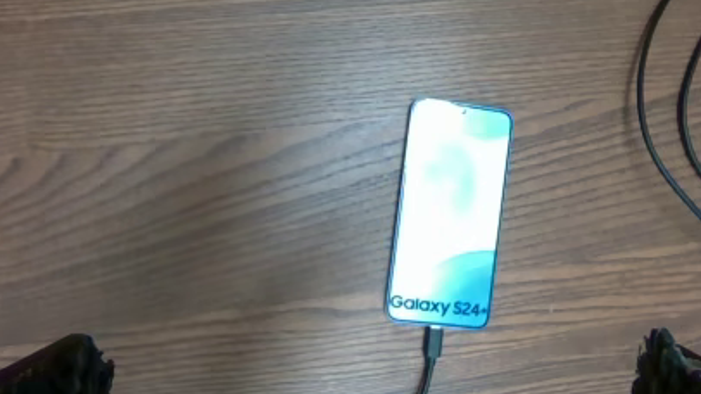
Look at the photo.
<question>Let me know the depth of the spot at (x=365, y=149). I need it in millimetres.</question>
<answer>It's 399mm away.</answer>
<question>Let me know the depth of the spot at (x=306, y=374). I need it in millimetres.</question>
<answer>It's 399mm away.</answer>
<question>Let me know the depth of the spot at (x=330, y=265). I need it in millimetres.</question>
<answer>It's 399mm away.</answer>
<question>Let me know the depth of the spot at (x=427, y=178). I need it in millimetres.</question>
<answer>It's 396mm away.</answer>
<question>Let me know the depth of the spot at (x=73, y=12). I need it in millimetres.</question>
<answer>It's 379mm away.</answer>
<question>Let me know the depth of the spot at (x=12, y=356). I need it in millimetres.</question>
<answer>It's 381mm away.</answer>
